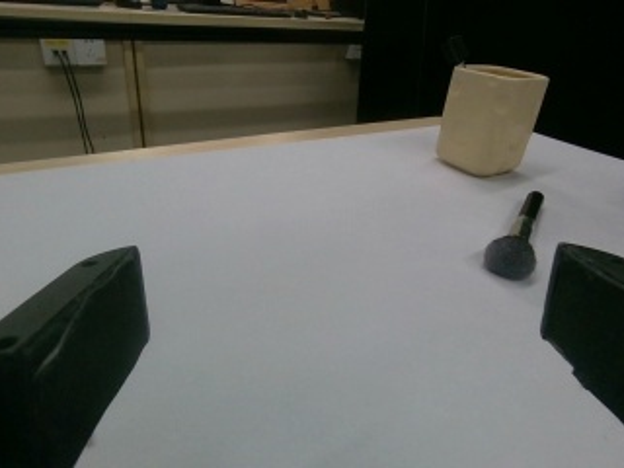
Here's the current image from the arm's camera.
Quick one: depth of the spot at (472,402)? 8.2 inches
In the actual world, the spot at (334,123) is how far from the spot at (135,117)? 34.9 inches
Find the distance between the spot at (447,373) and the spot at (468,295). 3.1 inches
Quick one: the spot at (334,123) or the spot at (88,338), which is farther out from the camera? the spot at (334,123)
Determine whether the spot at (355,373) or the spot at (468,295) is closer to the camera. the spot at (355,373)
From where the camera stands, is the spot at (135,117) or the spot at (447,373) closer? the spot at (447,373)
